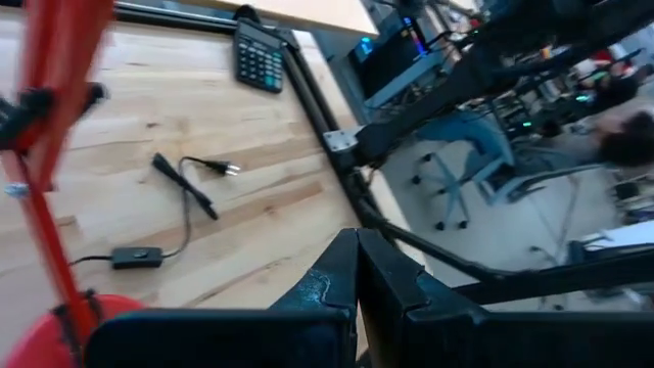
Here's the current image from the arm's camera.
How far do you reckon pixel <221, 274> is from the table at <255, 194>, in cm?
16.5
So how far away from us is the table at <255, 194> in this picture, in cm?
62.3
Distance from camera to the calculator at <261, 57>: does it exceed 40 centimeters?
Yes
How far is pixel <328, 26> from me, looking through this camera, in cm?
108.4
How far does pixel <473, 232> lie from the point of view of this shot, in cm?
278.8
